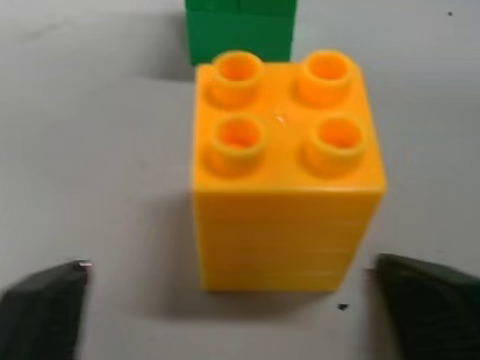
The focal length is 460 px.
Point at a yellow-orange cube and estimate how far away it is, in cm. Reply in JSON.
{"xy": [287, 179], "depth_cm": 7.9}
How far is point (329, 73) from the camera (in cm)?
8.8
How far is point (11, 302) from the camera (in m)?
0.073
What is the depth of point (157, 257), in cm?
11.4
